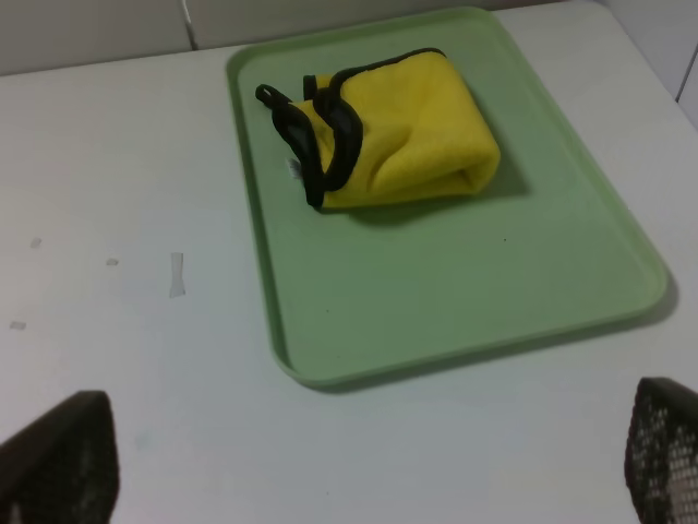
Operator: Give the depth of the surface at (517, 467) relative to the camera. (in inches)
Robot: 14.8 inches
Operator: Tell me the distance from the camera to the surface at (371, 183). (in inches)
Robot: 18.9 inches
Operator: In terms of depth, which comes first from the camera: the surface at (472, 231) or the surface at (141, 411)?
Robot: the surface at (141, 411)
